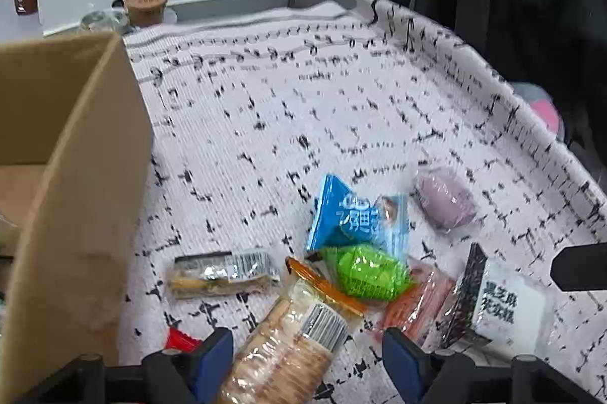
Input: Copying the photo's arrangement of the dark bar and the white sesame cake pack onto a shelf, which side would the white sesame cake pack occupy, right or left?
A) left
B) right
Output: B) right
Input: Which side should I shove the orange-pink packet at 414,307 from, left or right, so it slides out of the frame across the more distant side edge?
A) right
B) left
Output: A) right
Input: Ignoring the half of the frame that the purple packet at 446,204 is in, which half remains to look at, right or left?
A) left
B) right
Output: A) left
Input: Is pulling the blue packet at 353,222 to the right in the photo a way to move it away from the white sesame cake pack?
A) no
B) yes
Output: A) no
Input: Between the red packet at 178,339 and the blue packet at 353,222, which has the smaller pixel column number, counting from the image's left edge: the red packet at 178,339 or the blue packet at 353,222?
A) the red packet
B) the blue packet
Output: A) the red packet
Input: If a hook dragged the purple packet at 446,204 horizontally until it reached the nearer side edge of the picture, would it move left or right?
A) right
B) left
Output: A) right
